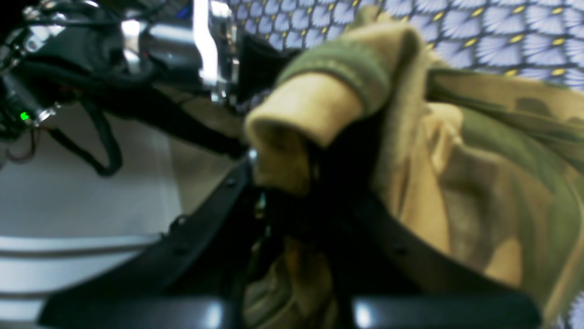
- viewer distance to the surface at <275, 40>: 30.3 cm
- closer: the surface at <549, 71> or the surface at <141, 189>: the surface at <549, 71>
- camera depth of the surface at <525, 75>: 17.2 cm
- d(the surface at <141, 189>, the surface at <275, 40>): 145.9 cm
- distance camera to the surface at <166, 208>: 147.3 cm
